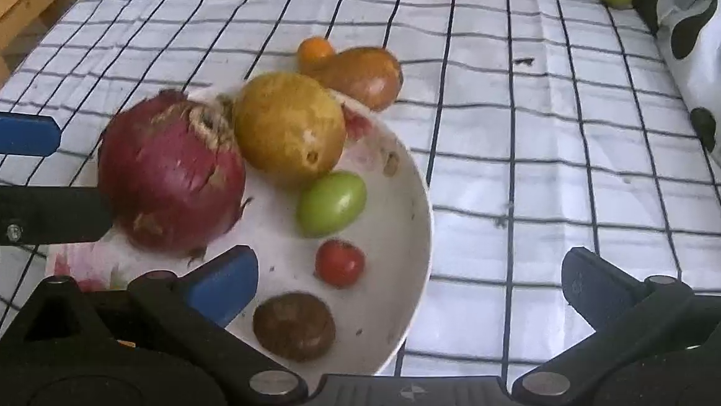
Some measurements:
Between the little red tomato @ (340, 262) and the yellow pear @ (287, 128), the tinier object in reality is the little red tomato.
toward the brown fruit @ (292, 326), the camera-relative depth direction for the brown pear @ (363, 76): closer
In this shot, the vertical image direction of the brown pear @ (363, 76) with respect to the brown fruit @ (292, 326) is up.
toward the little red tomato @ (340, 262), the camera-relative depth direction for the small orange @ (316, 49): closer
